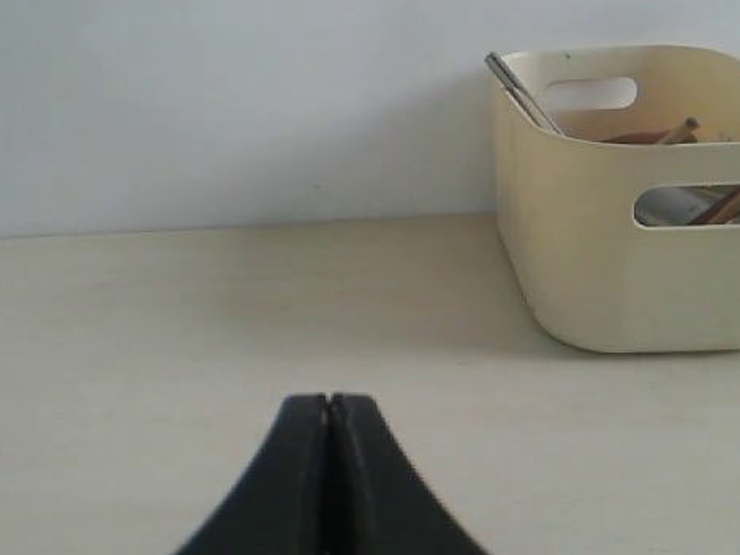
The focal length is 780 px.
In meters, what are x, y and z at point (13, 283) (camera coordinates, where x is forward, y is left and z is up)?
(0.588, 0.274, -0.005)

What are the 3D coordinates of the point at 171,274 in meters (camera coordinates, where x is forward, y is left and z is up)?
(0.596, 0.154, 0.002)

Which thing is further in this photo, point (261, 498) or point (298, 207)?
point (298, 207)

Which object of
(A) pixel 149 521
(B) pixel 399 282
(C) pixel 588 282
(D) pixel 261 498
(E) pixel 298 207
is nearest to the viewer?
(D) pixel 261 498

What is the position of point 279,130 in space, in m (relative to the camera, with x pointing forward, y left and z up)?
(0.632, 0.075, 0.121)

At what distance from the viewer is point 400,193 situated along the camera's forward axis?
671 millimetres

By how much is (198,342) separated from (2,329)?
142 millimetres

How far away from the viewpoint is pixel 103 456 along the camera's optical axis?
0.42 m

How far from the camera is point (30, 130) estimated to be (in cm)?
61.5

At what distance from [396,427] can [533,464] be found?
0.07 meters

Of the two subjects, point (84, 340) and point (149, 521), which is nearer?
point (149, 521)

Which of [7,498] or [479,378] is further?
[479,378]

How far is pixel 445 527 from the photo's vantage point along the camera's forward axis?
0.268ft

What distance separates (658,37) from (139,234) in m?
0.45

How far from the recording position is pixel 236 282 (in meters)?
0.58

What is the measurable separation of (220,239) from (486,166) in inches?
9.21

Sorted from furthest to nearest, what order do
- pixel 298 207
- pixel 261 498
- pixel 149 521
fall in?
pixel 298 207 → pixel 149 521 → pixel 261 498

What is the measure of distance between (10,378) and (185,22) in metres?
0.29

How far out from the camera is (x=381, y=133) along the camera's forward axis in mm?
641

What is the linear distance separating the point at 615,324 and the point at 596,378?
34 millimetres

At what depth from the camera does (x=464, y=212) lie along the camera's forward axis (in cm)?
68.5

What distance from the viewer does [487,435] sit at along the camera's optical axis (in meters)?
0.43

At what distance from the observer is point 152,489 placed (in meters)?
0.39
